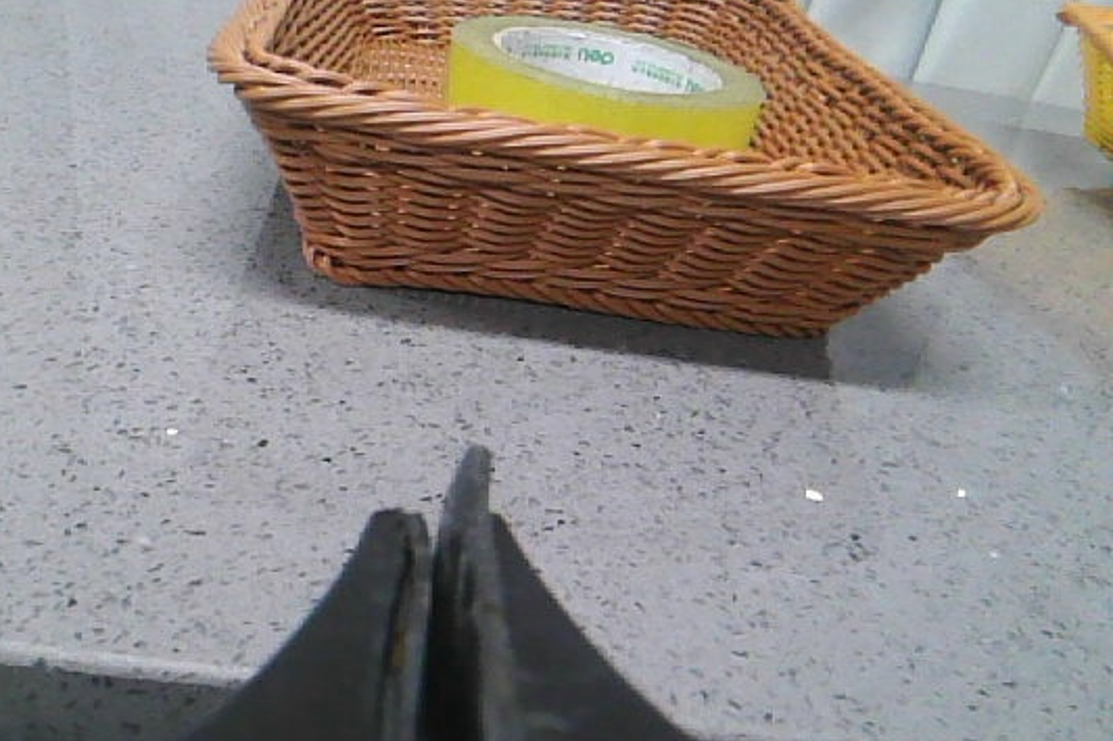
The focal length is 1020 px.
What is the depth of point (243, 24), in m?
0.31
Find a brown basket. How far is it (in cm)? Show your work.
Location: (612, 232)
Edge pixels: (220, 80), (1037, 193)
Apparent size = √((1037 − 220)² + (193 − 80)²) = 825 px
Physical size ≈ 23.1 cm
Distance from the camera = focal length × physical size ÷ apparent size = 1020 × 23.1 ÷ 825 = 28.6 cm
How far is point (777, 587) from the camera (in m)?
0.23
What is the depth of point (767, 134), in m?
0.44
